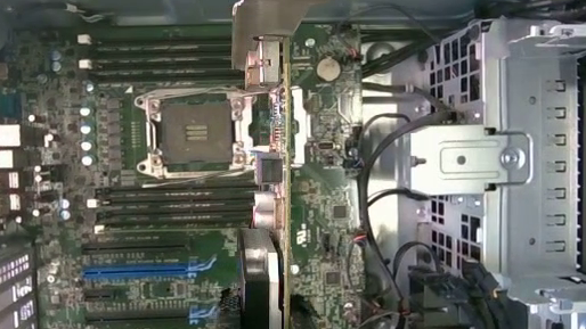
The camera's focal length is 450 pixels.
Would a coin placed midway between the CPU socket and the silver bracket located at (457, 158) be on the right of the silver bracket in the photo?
no
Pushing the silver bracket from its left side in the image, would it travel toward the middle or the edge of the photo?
the edge
